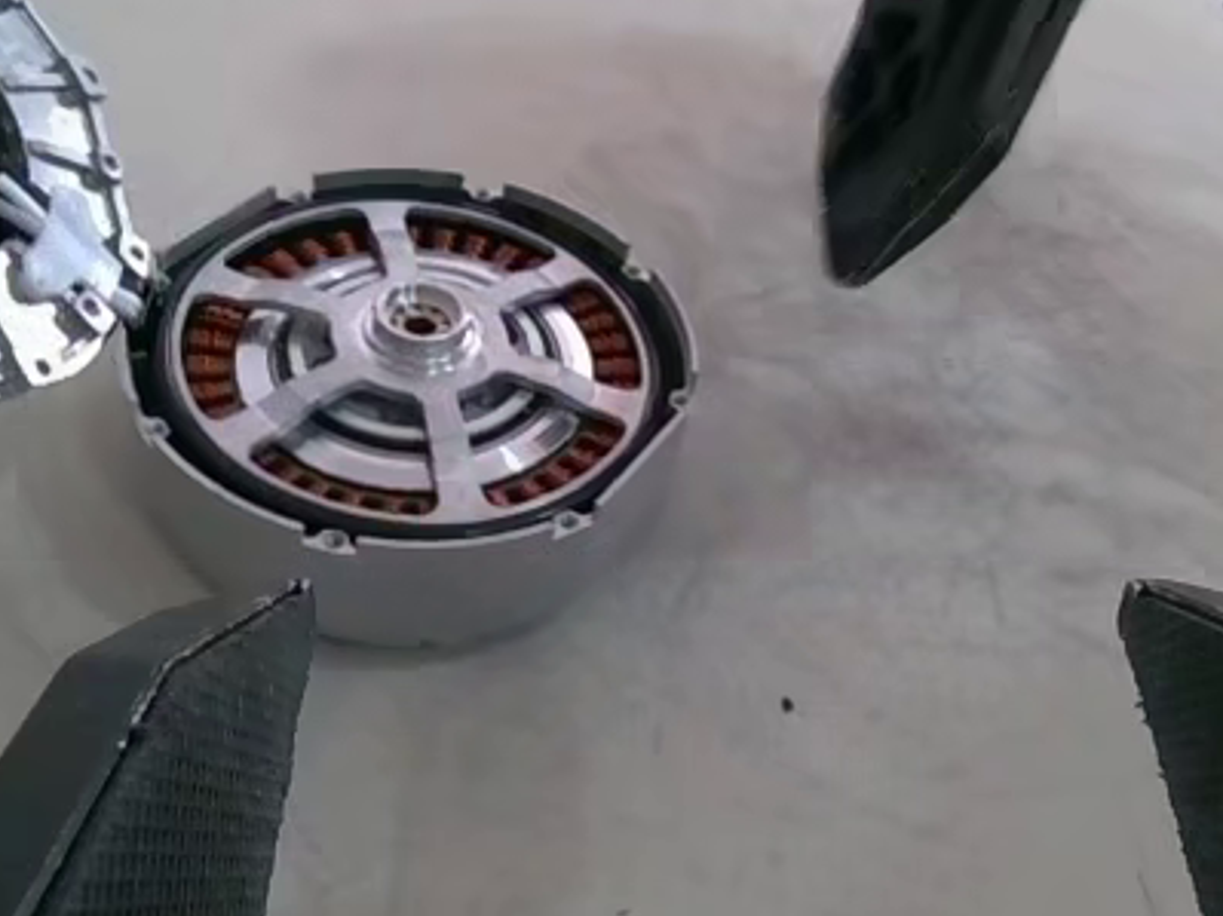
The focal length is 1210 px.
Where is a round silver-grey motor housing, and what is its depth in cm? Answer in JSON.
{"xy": [415, 387], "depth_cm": 20.9}
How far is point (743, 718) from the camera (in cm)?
20.7
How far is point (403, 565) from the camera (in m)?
0.186
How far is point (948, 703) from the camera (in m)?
0.215
